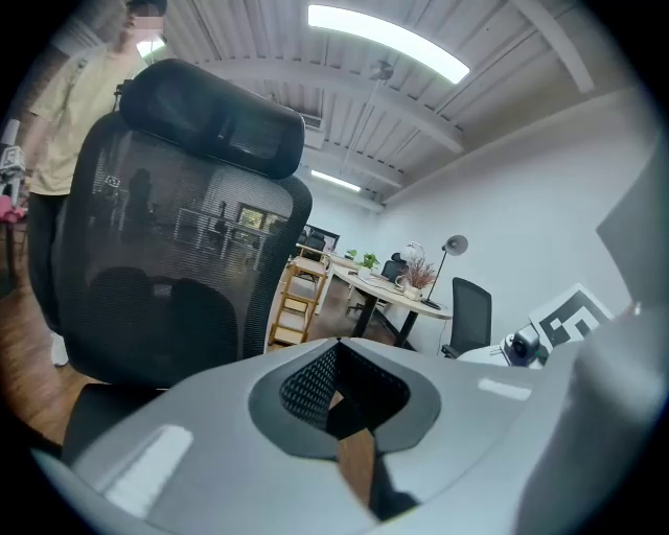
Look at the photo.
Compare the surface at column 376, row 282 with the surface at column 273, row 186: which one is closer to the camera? The surface at column 273, row 186
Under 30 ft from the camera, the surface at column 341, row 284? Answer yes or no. Yes
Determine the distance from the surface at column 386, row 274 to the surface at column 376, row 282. 5.4 ft
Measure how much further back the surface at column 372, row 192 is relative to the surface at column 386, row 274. 6.7 ft
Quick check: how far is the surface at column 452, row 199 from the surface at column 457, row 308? 6.0 ft
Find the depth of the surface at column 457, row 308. 2.2 ft
